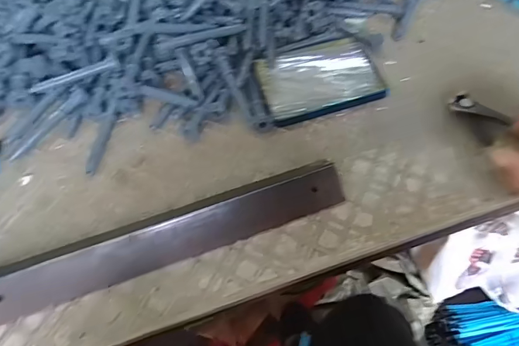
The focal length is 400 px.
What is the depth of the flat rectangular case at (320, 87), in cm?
44.7
